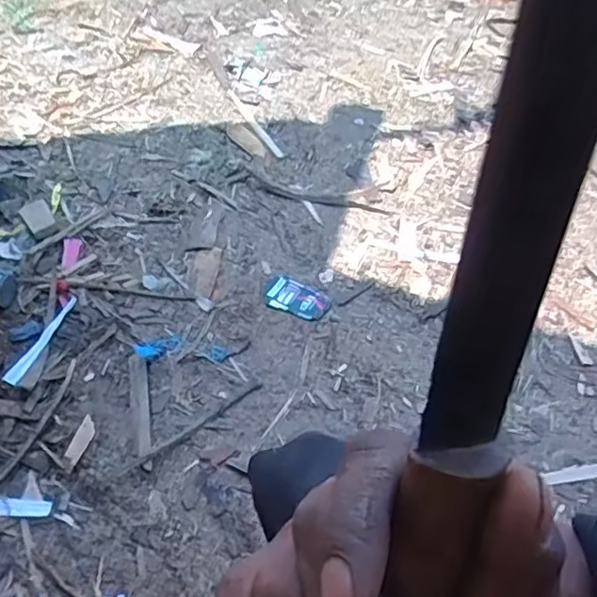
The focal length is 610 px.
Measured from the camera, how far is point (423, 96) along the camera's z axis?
4.914ft

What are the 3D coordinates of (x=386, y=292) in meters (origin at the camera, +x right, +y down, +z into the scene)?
(0.156, -0.011, 1.077)

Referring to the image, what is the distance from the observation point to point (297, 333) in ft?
3.327

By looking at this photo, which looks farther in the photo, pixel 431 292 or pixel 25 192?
pixel 25 192

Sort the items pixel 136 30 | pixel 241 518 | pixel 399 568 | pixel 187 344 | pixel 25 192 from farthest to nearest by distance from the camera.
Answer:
pixel 136 30 → pixel 25 192 → pixel 187 344 → pixel 241 518 → pixel 399 568

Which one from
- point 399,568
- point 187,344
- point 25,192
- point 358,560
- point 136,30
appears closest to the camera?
point 358,560

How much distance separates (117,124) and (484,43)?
1008 mm

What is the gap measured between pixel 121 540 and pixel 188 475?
11.9 cm

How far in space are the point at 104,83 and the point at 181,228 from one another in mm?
613

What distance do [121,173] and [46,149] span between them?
19.9 centimetres

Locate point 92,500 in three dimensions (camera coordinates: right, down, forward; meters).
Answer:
(-0.277, 0.272, 0.816)

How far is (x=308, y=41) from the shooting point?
1.724 meters

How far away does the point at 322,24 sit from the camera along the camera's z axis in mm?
1814

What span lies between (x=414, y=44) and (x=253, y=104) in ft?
1.791

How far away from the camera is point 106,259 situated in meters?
1.083

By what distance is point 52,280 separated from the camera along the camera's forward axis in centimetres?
103.3

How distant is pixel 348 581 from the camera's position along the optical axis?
5.50 inches

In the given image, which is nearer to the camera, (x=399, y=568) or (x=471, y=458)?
(x=471, y=458)

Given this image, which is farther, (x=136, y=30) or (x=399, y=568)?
(x=136, y=30)

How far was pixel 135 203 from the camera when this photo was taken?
118.5cm

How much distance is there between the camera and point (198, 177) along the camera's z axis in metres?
1.261

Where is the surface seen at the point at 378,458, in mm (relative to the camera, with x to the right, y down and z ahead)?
(21, 42, 158)

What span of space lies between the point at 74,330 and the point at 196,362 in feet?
0.684
